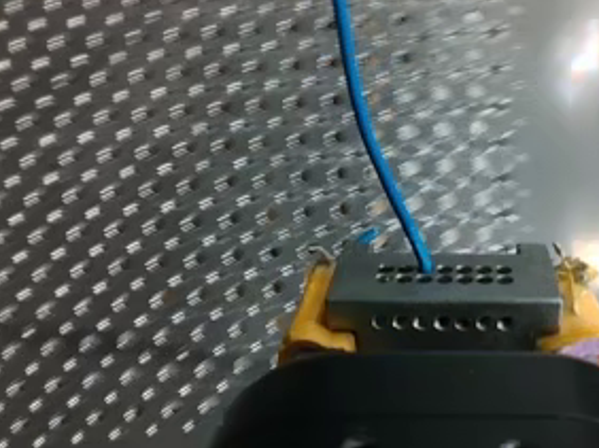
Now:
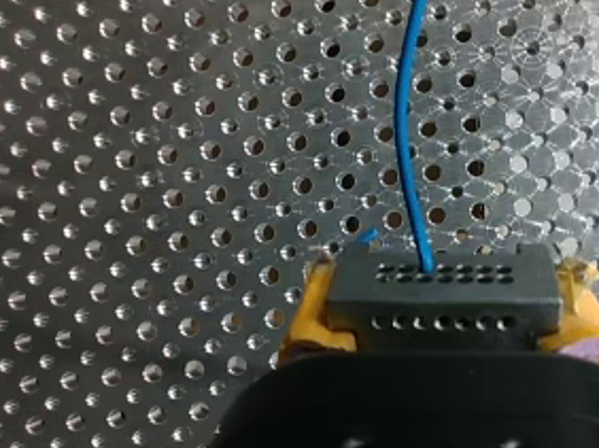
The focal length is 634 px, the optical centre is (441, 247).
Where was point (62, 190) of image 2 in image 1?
out of view
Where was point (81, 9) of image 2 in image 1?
out of view
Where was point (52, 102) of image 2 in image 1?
out of view
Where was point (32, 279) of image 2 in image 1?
out of view
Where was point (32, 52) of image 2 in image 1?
out of view
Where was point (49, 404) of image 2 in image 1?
out of view
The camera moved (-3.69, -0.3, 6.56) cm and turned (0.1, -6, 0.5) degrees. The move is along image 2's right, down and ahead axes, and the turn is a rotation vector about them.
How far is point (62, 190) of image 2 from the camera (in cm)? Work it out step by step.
In image 1: out of view, so can't triangulate
Depth ≈ 29.9 cm
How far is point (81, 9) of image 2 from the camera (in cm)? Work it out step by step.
In image 1: out of view, so can't triangulate
Depth ≈ 29.2 cm
